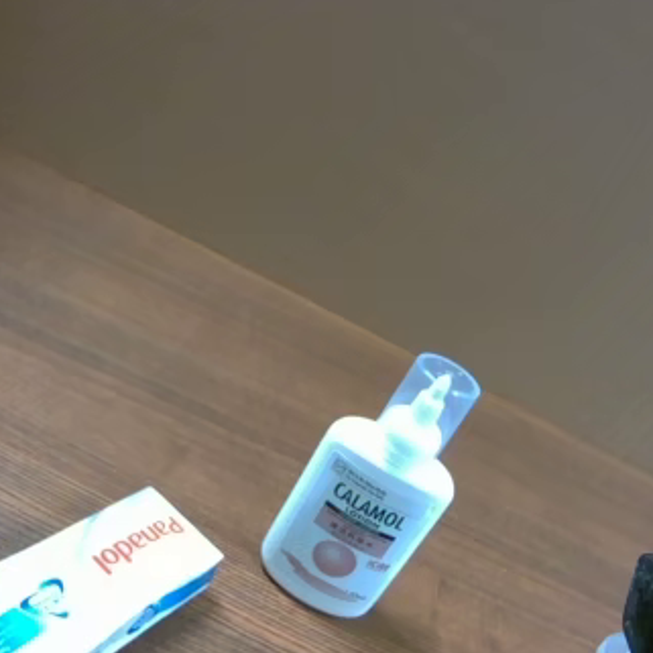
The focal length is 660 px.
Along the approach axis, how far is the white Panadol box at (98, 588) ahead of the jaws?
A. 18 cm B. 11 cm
B. 11 cm
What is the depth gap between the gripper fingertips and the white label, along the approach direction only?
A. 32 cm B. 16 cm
B. 16 cm
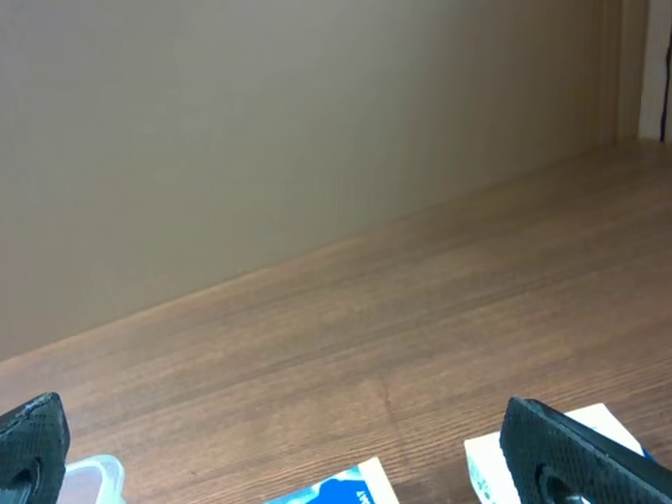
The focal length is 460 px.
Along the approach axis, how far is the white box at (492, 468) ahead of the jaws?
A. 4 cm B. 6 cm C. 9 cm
C. 9 cm
